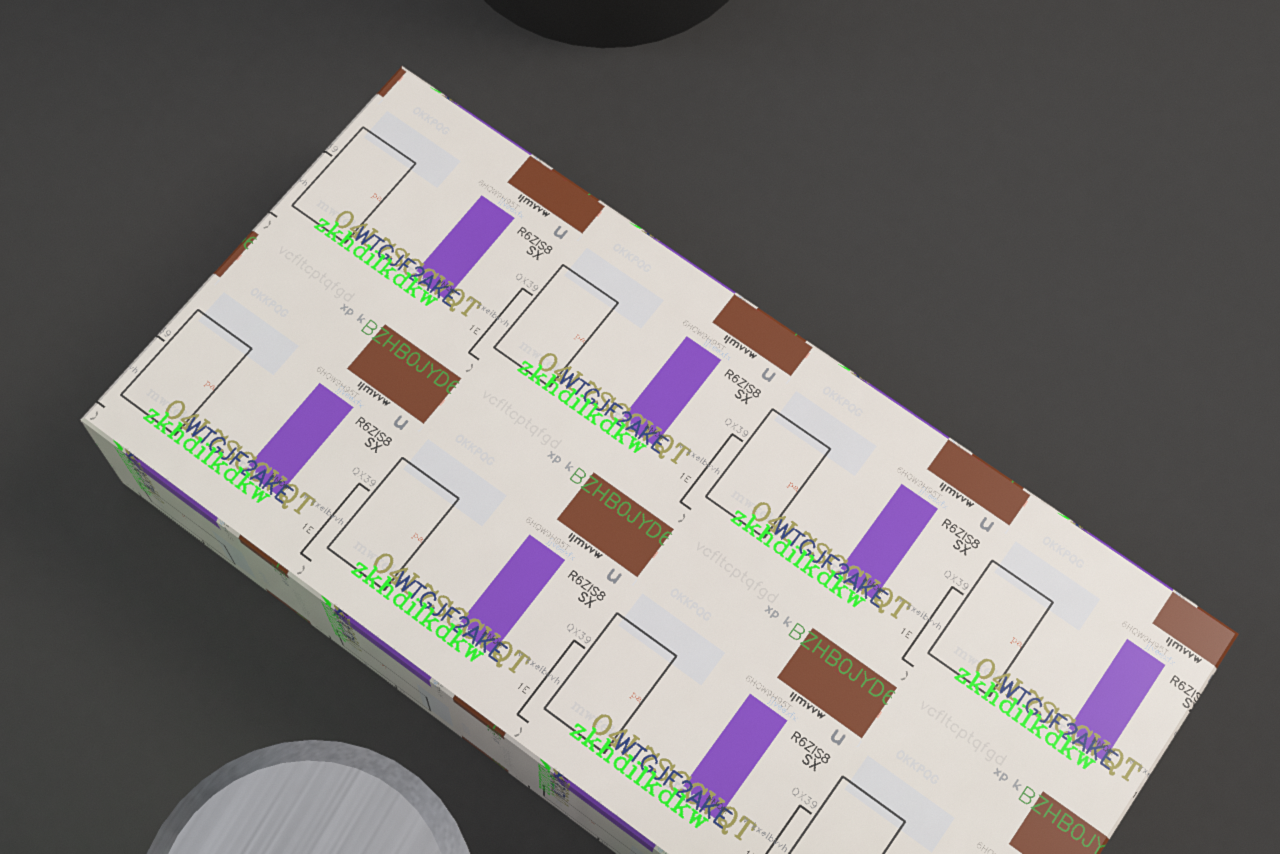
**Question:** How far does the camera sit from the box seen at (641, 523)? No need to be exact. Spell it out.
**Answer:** forty-one centimetres

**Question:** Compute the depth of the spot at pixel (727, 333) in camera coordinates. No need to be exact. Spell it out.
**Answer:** forty-two centimetres

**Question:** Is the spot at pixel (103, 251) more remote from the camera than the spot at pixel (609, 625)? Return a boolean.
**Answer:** true

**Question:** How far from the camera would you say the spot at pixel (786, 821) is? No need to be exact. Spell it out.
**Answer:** thirty-nine centimetres

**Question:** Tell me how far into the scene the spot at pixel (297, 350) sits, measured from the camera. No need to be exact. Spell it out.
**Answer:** forty-two centimetres

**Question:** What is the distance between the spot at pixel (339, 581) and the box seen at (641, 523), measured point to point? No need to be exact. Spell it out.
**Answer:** seven centimetres

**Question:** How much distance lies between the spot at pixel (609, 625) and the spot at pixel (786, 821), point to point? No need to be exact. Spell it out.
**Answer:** five centimetres

